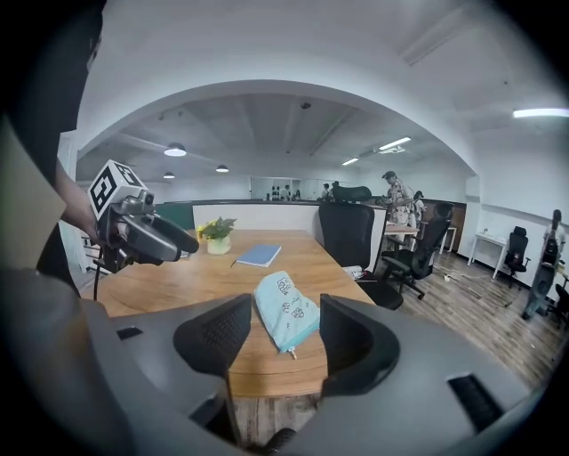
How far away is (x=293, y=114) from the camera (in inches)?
110.40

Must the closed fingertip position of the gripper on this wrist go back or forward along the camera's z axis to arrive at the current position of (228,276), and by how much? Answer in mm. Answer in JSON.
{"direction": "forward", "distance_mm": 331}

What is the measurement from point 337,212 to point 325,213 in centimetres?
10.2

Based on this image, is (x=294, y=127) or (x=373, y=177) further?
(x=373, y=177)

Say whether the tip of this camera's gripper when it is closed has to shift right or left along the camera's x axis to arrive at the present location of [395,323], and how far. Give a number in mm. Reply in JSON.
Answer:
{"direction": "right", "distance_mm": 63}

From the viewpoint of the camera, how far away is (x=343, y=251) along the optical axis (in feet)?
3.371

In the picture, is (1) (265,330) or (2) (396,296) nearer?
(1) (265,330)

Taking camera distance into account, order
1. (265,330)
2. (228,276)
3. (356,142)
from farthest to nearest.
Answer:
(356,142)
(228,276)
(265,330)

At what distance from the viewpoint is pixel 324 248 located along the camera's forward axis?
3.313 feet

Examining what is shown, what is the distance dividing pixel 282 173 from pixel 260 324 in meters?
5.549

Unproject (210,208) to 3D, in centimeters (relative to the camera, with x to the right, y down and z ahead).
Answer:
(-60.4, -15.4, 98.1)

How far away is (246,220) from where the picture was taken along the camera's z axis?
1.046m

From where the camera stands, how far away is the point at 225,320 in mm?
75

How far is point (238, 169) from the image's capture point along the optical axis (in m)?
4.915

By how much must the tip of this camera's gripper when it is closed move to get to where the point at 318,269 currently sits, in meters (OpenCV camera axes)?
(0.136, 0.110, 0.405)

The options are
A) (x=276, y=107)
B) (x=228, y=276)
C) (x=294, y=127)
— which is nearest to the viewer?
(x=228, y=276)

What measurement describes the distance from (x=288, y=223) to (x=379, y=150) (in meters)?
4.474

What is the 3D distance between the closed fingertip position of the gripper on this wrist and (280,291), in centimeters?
21.5

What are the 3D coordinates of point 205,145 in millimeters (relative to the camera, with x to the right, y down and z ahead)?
(-2719, -2796, 3735)

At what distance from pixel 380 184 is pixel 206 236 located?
5400mm

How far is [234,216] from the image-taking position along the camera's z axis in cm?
102.4

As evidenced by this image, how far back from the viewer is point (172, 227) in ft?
0.507

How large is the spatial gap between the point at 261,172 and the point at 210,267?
206.14 inches

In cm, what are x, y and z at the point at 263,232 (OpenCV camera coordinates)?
(-17.1, 2.9, 101.2)

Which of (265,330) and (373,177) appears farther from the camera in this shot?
(373,177)

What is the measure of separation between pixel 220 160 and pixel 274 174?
2260 mm

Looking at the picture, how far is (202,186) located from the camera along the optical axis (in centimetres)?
479.8
